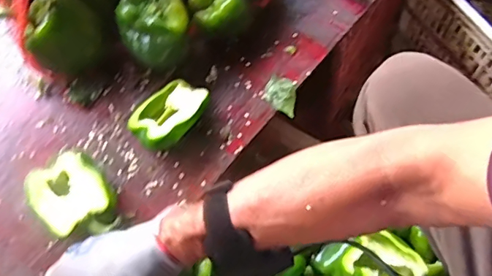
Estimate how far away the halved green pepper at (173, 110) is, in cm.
56.2
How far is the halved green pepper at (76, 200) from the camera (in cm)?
51.1
